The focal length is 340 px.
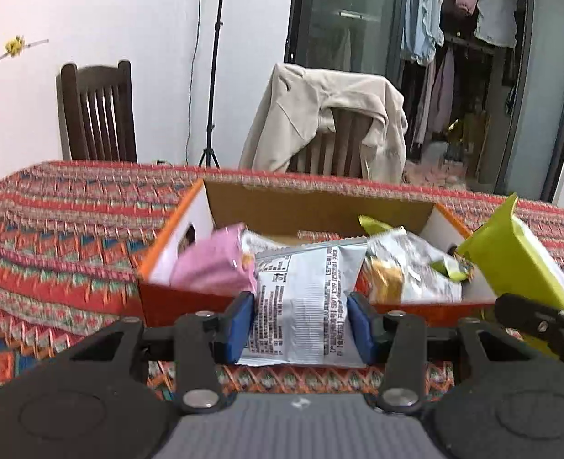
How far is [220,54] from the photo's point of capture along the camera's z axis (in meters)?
1.628

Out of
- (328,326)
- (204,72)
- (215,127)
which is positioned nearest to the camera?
(328,326)

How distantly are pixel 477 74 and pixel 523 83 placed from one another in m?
1.527

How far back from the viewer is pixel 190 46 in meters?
1.514

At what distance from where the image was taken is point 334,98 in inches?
44.64

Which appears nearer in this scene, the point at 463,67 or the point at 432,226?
the point at 432,226

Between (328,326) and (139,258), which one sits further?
(139,258)

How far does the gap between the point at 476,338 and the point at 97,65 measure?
1.115 meters

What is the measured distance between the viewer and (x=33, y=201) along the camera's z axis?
0.476 m

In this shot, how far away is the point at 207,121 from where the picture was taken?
1771 mm

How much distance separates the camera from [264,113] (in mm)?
1183

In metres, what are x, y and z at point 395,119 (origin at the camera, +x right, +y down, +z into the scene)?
(0.409, -0.398, 1.148)

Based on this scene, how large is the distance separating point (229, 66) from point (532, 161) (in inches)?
92.13

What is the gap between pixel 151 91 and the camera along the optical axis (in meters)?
1.280

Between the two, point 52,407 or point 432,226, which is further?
point 432,226

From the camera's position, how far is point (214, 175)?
0.655m

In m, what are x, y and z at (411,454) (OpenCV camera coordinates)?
(0.020, 0.037, 0.044)

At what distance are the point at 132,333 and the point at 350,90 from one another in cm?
119.8

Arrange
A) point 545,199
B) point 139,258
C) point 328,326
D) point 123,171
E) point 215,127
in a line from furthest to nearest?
point 545,199 → point 215,127 → point 123,171 → point 139,258 → point 328,326

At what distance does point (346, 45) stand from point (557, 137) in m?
1.872

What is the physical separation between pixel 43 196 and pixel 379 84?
1101mm

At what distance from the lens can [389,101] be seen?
1.130 meters

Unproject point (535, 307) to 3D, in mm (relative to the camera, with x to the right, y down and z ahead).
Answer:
(131, 43, 138)
